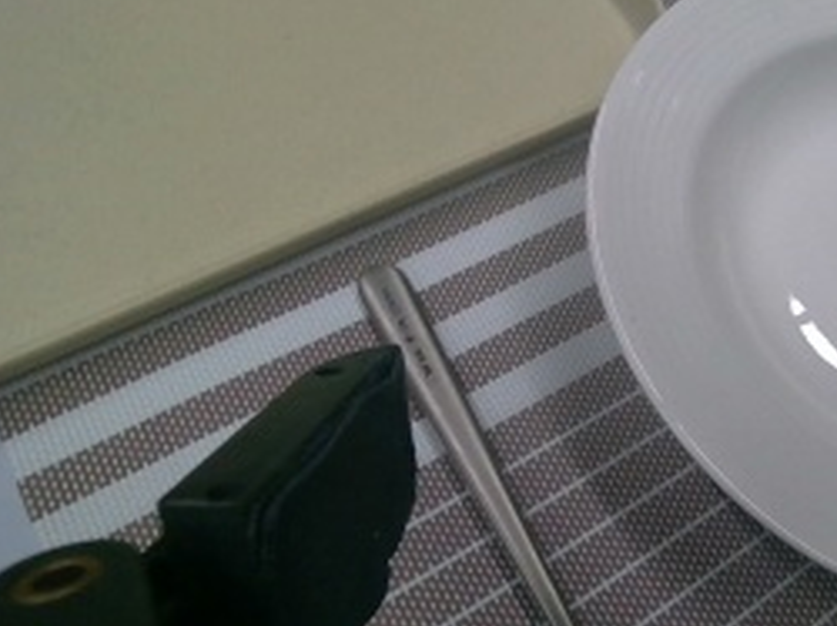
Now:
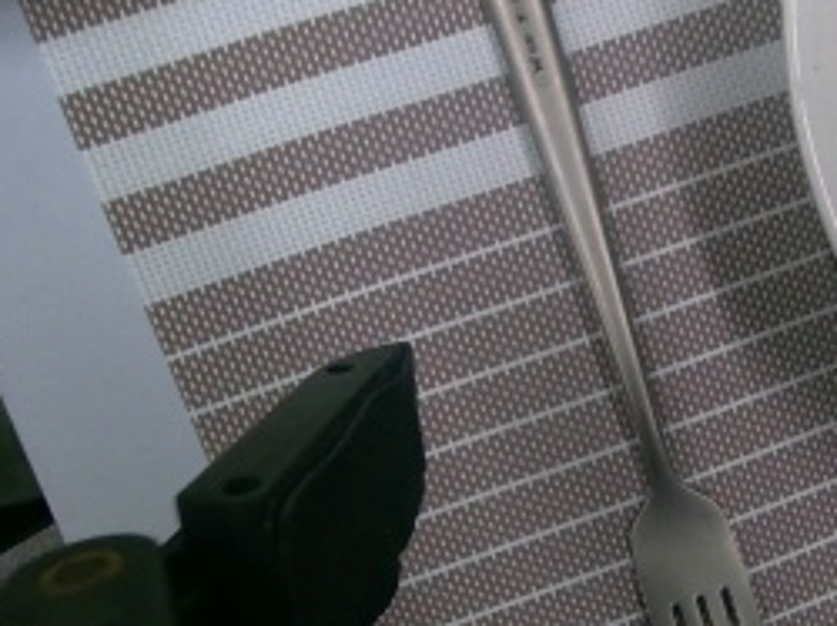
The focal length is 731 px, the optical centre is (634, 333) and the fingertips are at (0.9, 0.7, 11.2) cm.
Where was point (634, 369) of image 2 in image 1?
[555, 603]
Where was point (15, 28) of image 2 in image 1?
out of view
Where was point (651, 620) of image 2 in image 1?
out of view
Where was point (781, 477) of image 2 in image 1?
out of view
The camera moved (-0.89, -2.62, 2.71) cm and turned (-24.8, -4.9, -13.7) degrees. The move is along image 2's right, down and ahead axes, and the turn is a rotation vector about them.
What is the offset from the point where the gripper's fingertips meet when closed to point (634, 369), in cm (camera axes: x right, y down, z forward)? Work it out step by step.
Match in image 1: (555, 603)
Lens distortion: small
Without the rotation = (555, 603) rotated by (24.8, 4.9, 13.7) degrees = (600, 260)
Disparity in y = 260 − 369 = -109 px
Pixels from centre = 260 − 333 = -73 px
Depth = (focal length × move down − pixels from centre × move ahead) ÷ disparity = (731 × (-2.62) − (-73) × 2.71) ÷ (-109) = (-1915.22 − (-197.83)) ÷ (-109) = -1717.39 ÷ (-109) = 15.8 cm
Right of the camera = (x − centre x) × depth ÷ focal length = (634 − 634) × 15.8 ÷ 731 = 0.0 cm
Down from the camera = (y − centre y) × depth ÷ focal length = (369 − 333) × 15.8 ÷ 731 = 0.8 cm
From the fingertips = (right, down, depth) − fingertips = (0.0, 0.8, 15.8) − (0.9, 0.7, 11.2) = (-0.9, 0.1, 4.6) cm
Between the fingers? no
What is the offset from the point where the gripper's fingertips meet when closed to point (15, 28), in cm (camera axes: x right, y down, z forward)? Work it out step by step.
Match in image 1: out of view, so can't triangulate
Depth ≈ 14.5 cm
Right of the camera = (x − centre x) × depth ÷ focal length = (15 − 634) × 14.5 ÷ 731 = -12.3 cm
Down from the camera = (y − centre y) × depth ÷ focal length = (28 − 333) × 14.5 ÷ 731 = -6.0 cm
From the fingertips = (right, down, depth) − fingertips = (-12.3, -6.0, 14.5) − (0.9, 0.7, 11.2) = (-13.2, -6.7, 3.3) cm
Between the fingers? no
